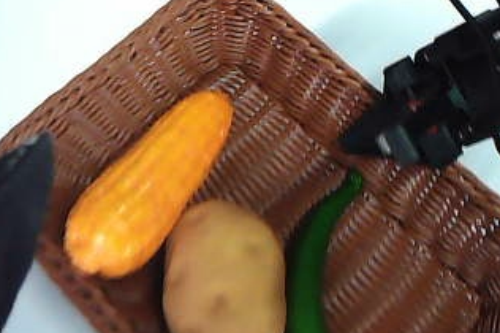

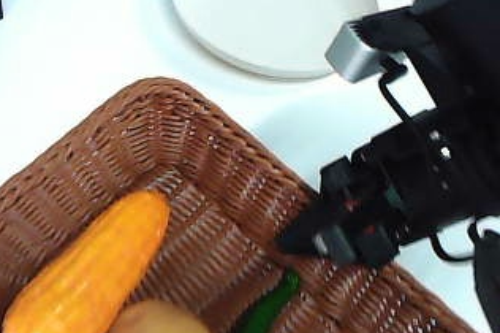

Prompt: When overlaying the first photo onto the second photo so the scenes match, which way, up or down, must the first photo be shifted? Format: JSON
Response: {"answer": "down"}

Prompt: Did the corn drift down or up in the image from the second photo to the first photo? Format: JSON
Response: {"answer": "up"}

